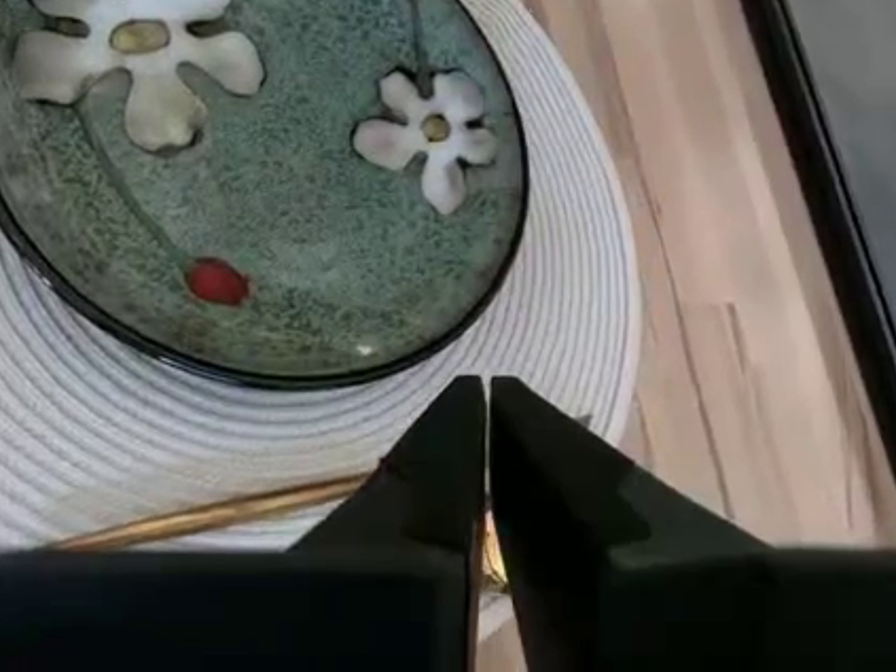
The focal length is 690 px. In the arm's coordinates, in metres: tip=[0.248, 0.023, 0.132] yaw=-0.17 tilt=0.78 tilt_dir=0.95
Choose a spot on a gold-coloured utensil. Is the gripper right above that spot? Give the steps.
Gold-coloured utensil: at (208, 520)
Where the gripper would land: (280, 473)
Offset right in the picture ≈ -0.023 m
Offset up in the picture ≈ -0.016 m
Picture right, in the arm's axes = (cos(yaw), sin(yaw)) = (cos(-0.17), sin(-0.17)) = (0.986, -0.169)
Picture up, in the arm's axes = (-sin(yaw), cos(yaw)) = (0.169, 0.986)
Move = offset right × picture right + offset up × picture up = -0.023 × (0.986, -0.169) + (-0.016) × (0.169, 0.986) = (-0.025, -0.012) m
Target = tip + move = (0.248, 0.023) + (-0.025, -0.012) = (0.223, 0.011) m
Distance to move = √((-0.025)² + (-0.012)²) = 0.028 m
Lined up (within 0.02 m)? 0.028 ≥ 0.02, so no
